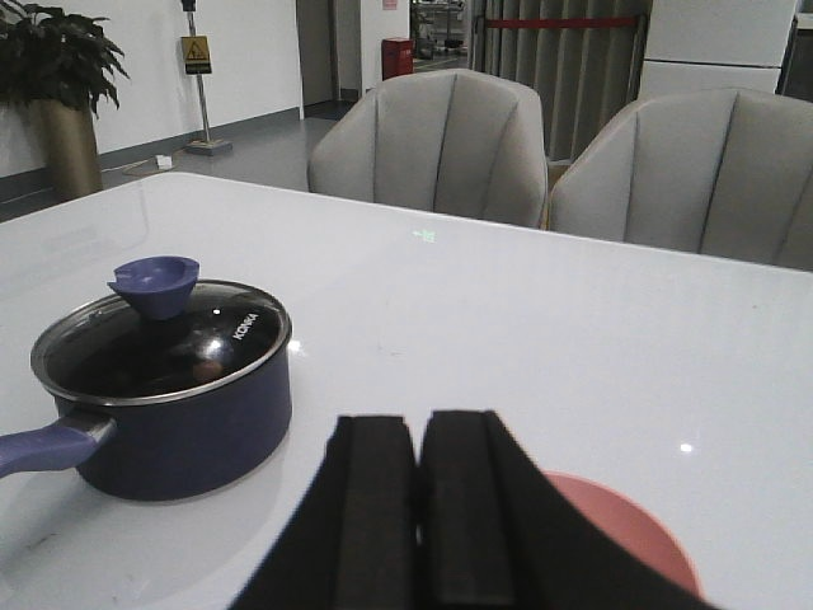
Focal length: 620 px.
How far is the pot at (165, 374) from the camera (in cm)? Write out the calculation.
Real span ≈ 16.7 cm
Edges: (132, 498), (175, 256)
Apparent span = sqrt((175 - 132)^2 + (498 - 256)^2) = 246 px
Distance = focal length * real span / apparent span = 620 * 16.7 / 246 = 42.1 cm
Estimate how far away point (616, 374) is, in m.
0.568
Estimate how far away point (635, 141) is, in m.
1.084
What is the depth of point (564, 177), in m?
1.084
